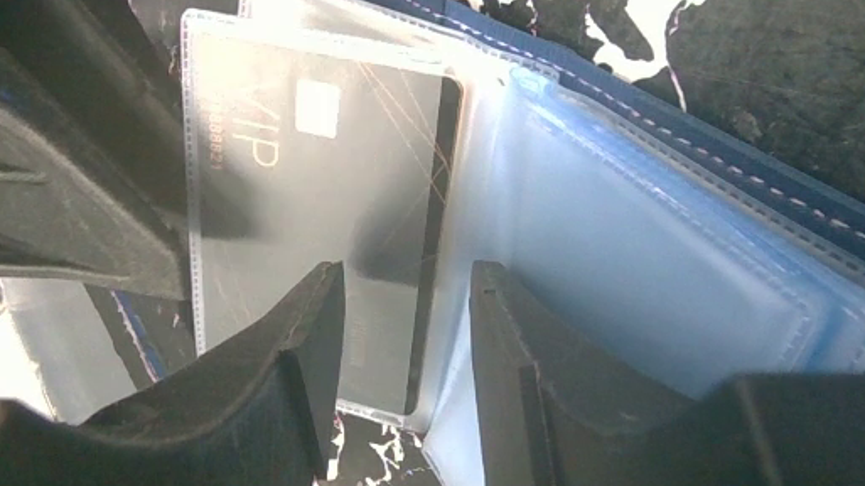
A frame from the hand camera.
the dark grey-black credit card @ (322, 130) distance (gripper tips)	3.0 centimetres
